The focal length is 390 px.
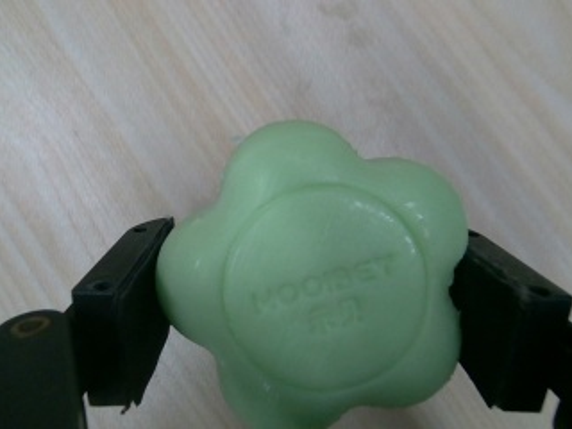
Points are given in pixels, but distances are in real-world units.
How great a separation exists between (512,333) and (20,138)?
13.8 centimetres

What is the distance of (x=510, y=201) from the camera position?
13.0 centimetres

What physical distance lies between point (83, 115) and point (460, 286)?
11.5 centimetres

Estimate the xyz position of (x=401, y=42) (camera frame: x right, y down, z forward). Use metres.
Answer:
(0.037, -0.056, 0.127)

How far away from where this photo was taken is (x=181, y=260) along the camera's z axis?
0.073 meters

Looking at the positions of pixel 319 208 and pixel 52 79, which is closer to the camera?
pixel 319 208

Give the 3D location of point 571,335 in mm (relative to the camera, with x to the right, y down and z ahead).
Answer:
(49, 21, 69)

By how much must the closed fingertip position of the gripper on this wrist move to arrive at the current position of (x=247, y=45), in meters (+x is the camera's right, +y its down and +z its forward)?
(-0.014, -0.060, 0.010)

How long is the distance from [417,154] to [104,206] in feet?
0.330

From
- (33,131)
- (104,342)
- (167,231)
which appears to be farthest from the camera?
(33,131)

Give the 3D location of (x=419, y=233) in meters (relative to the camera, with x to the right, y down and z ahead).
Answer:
(0.024, 0.003, 0.074)

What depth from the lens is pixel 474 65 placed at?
129 millimetres

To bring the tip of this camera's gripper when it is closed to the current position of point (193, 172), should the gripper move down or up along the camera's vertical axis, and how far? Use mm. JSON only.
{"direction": "up", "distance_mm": 20}

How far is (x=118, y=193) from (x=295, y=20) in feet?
0.258

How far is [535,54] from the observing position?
13.1cm

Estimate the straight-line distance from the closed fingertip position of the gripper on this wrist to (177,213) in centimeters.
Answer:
3.7

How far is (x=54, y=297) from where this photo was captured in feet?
0.382

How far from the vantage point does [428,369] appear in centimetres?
7.6

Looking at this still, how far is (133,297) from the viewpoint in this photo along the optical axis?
70 mm

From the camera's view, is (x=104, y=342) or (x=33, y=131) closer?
(x=104, y=342)

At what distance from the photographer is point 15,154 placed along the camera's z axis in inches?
4.55

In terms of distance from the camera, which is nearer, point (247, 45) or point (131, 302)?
point (131, 302)

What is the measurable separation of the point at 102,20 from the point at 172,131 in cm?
4.2

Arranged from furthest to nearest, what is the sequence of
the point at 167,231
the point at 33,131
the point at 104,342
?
the point at 33,131
the point at 167,231
the point at 104,342

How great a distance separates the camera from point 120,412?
4.52 inches

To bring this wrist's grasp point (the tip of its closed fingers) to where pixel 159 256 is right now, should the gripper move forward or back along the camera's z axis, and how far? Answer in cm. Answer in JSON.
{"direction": "back", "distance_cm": 3.5}

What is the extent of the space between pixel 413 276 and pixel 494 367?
0.022m
